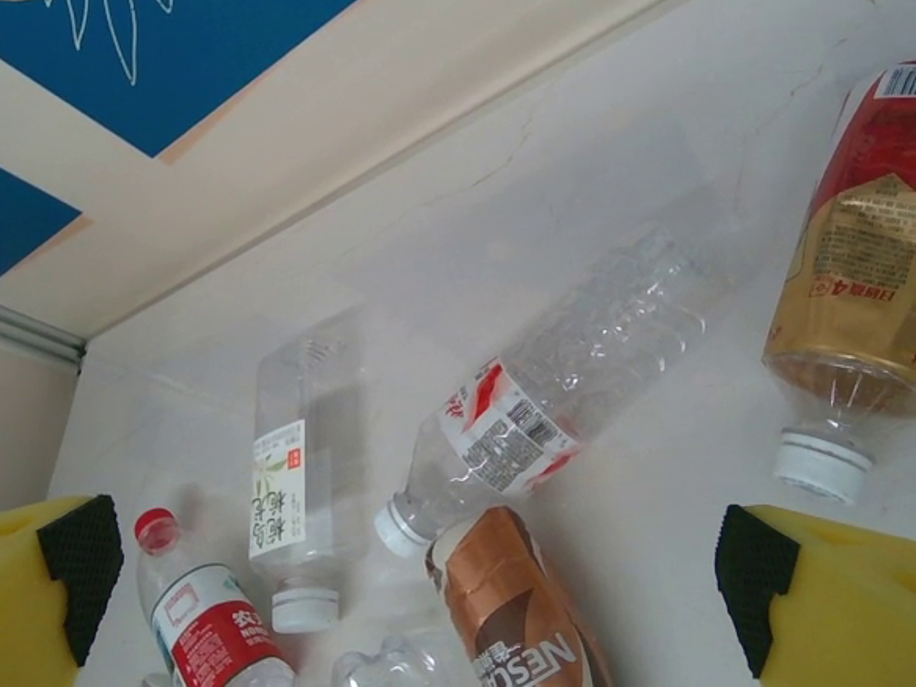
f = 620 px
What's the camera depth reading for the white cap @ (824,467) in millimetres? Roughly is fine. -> Approximately 232 millimetres.
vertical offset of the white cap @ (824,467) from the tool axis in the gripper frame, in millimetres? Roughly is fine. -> Down 86 millimetres.
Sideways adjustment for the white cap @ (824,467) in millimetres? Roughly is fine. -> Right 155 millimetres.
